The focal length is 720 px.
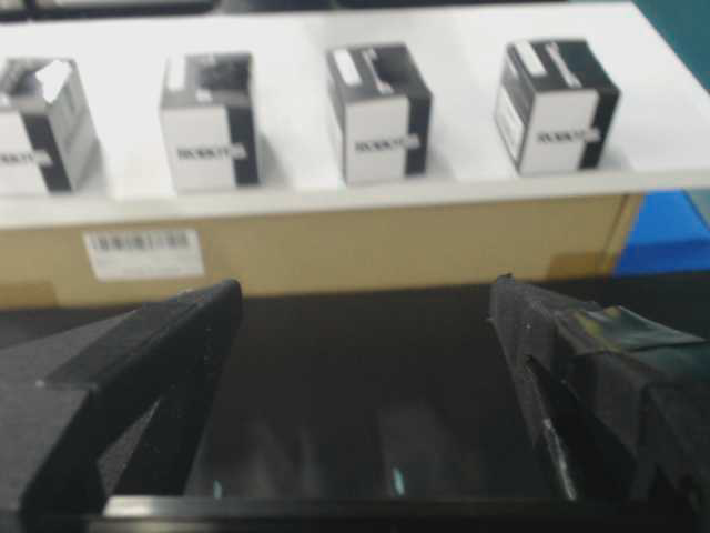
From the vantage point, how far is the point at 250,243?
1.487 ft

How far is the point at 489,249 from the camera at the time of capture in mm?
475

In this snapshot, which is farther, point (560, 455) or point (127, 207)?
point (127, 207)

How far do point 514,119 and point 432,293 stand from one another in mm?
135

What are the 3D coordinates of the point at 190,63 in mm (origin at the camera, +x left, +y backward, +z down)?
(88, -394, -116)

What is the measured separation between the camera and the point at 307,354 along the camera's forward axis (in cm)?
45.3

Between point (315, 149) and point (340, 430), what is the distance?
16.5 cm

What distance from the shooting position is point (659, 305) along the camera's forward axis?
48.4 centimetres

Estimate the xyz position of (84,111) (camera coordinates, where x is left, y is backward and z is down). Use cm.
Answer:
(15.2, -41.1, -9.4)

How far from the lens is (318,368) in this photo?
0.45 meters

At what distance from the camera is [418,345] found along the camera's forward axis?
0.46 meters

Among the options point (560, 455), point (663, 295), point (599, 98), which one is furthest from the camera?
point (663, 295)

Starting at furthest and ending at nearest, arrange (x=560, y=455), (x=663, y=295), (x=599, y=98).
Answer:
(x=663, y=295)
(x=599, y=98)
(x=560, y=455)

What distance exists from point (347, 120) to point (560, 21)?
0.26m

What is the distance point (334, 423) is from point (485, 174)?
0.550 feet

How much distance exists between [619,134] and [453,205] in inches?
4.36

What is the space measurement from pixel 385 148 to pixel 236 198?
0.09 m

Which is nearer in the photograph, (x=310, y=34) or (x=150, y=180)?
(x=150, y=180)

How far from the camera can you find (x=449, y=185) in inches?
16.14

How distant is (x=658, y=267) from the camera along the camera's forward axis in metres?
0.61

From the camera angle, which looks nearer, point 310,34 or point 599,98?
point 599,98

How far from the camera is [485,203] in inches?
17.55

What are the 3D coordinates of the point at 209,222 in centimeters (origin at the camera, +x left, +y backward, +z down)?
(8.6, -43.8, -3.3)
